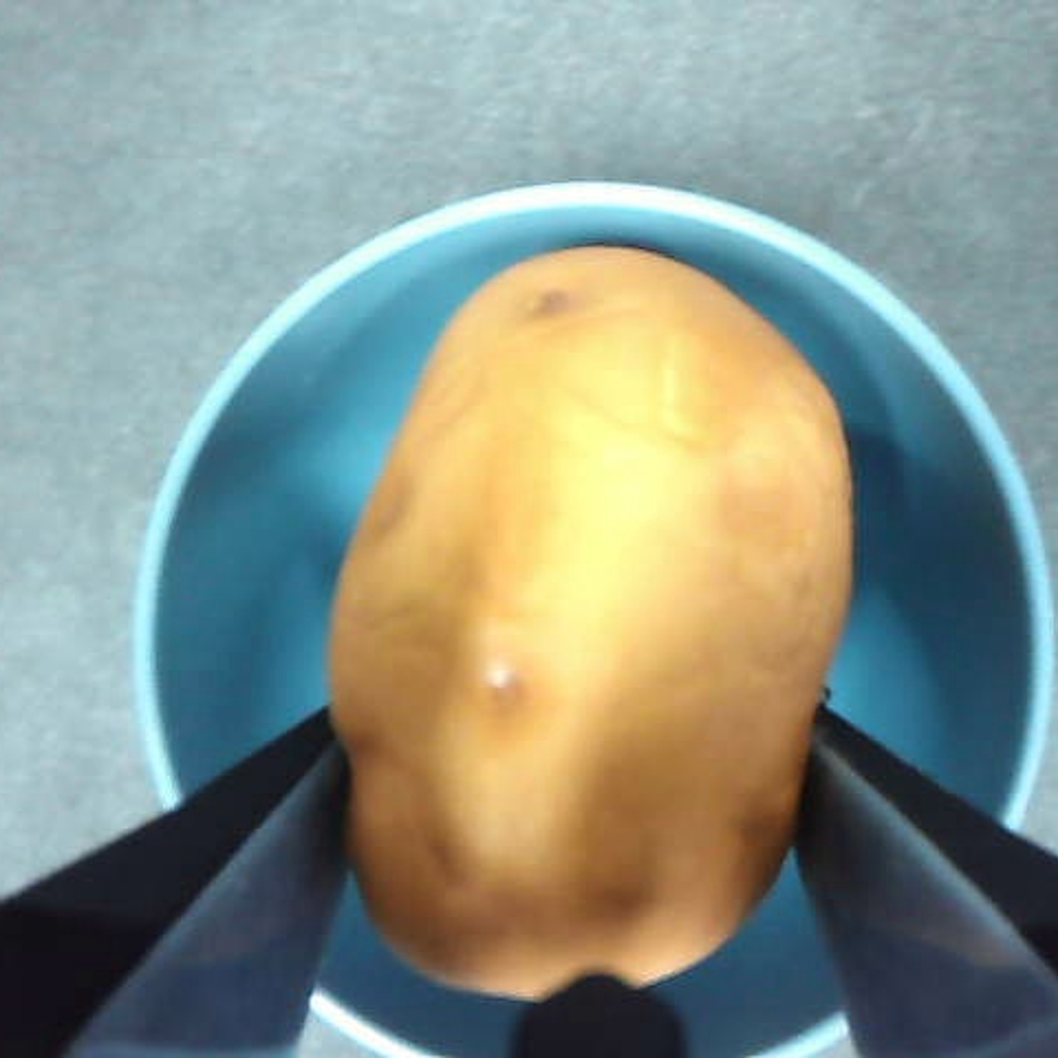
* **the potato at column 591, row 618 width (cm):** 5
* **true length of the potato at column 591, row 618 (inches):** 3
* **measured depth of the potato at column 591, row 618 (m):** 0.09
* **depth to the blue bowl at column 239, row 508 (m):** 0.15
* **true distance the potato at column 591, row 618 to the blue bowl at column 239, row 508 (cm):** 8
